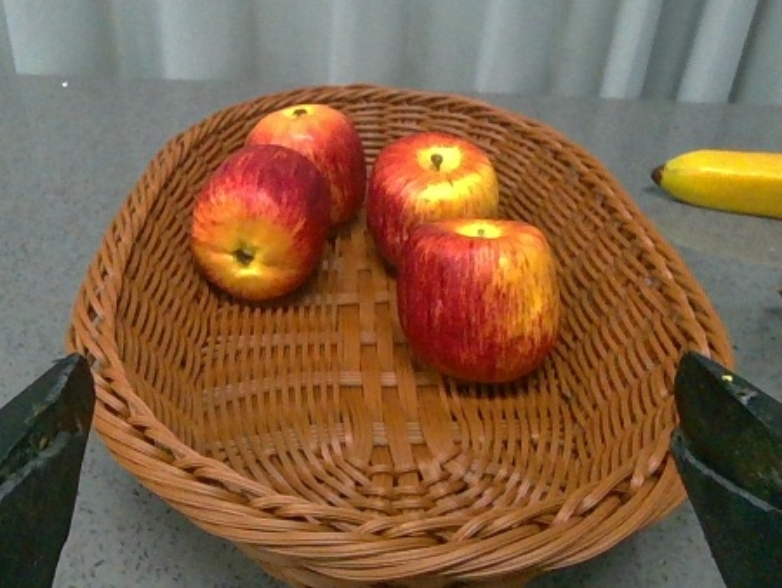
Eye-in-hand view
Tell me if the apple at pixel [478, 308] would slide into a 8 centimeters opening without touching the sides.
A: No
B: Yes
B
